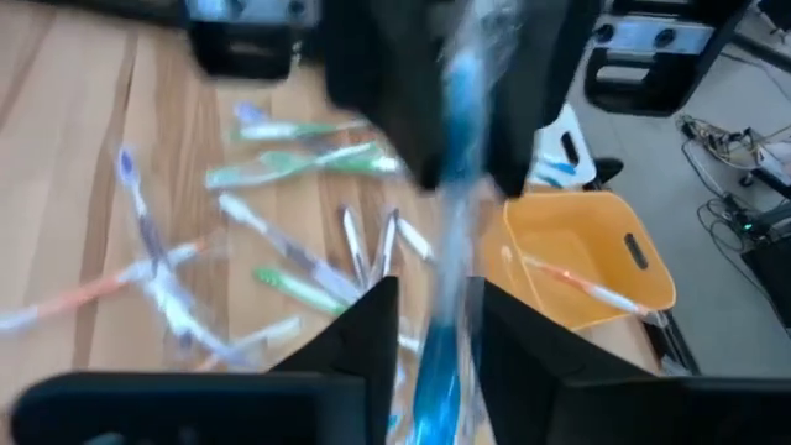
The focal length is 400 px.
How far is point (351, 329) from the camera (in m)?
0.073
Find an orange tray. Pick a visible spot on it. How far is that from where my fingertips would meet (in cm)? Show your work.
Where the fingertips would meet: at (434, 292), depth: about 10.9 cm
Orange tray: at (575, 229), depth: about 52.6 cm
Forward = object depth - fingertip depth = 52.6 - 10.9 = 41.7 cm
Right of the fingertips: about 22.5 cm
Down from the fingertips: about -1.2 cm
Distance = sqrt(forward^2 + right^2 + down^2) = sqrt(41.7^2 + 22.5^2 + (-1.2)^2) = 47.4 cm
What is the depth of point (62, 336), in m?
0.279
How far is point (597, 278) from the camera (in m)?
0.511
